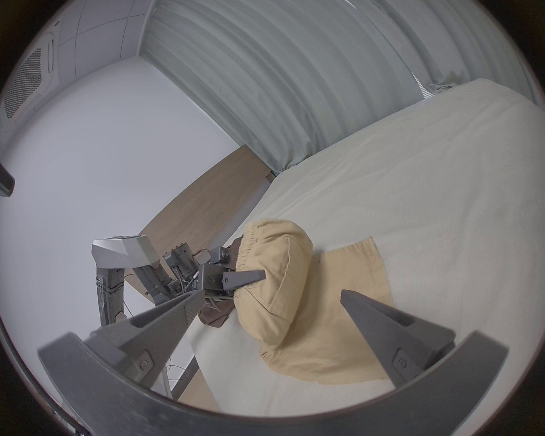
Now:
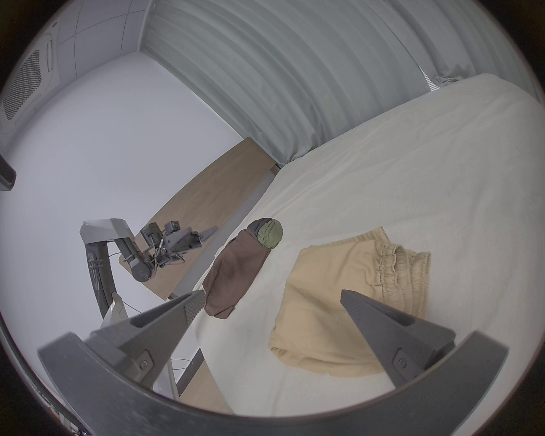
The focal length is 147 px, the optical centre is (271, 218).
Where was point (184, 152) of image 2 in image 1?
[180, 159]
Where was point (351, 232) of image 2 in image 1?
[342, 242]
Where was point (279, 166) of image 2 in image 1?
[275, 174]
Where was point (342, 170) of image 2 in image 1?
[335, 179]
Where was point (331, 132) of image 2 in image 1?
[326, 141]
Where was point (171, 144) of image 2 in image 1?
[168, 151]
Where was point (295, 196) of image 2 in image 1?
[289, 204]
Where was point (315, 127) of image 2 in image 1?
[310, 135]
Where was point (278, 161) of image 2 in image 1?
[274, 169]
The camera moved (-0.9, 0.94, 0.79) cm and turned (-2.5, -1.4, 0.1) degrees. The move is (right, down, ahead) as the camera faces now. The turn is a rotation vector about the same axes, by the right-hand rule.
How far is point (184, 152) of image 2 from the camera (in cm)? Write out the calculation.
In image 1: (180, 159)
Lens distortion: too large to triangulate
Depth by eye ≈ 103.0 cm
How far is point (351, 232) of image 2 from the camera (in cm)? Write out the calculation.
In image 1: (342, 242)
Lens distortion: too large to triangulate
Depth by eye ≈ 31.7 cm
